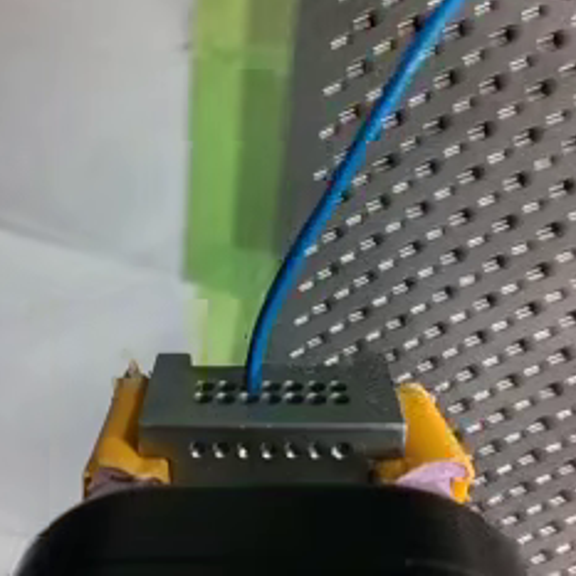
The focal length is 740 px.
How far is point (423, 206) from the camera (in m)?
0.362
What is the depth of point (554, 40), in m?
0.314
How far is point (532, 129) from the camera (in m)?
0.332
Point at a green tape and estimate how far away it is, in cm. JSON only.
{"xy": [243, 11], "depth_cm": 34.9}
